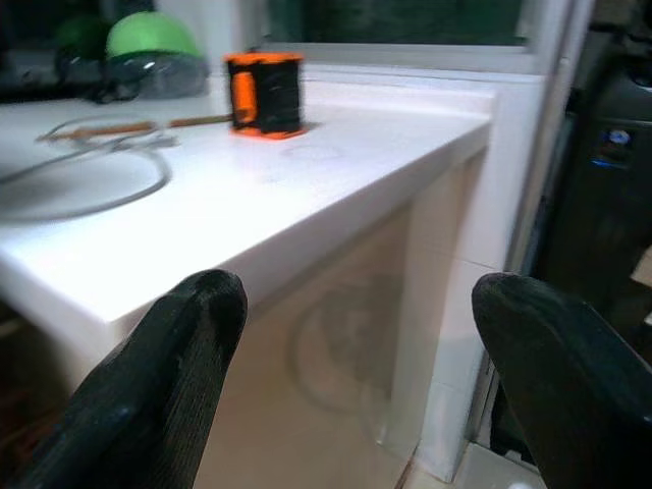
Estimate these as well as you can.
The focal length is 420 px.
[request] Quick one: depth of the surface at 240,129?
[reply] 481 mm.
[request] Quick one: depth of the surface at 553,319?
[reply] 72 mm.
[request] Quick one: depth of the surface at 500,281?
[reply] 93 mm.
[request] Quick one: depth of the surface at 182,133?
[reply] 495 mm.
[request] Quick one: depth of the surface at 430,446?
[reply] 907 mm.
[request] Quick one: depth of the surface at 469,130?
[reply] 529 mm.
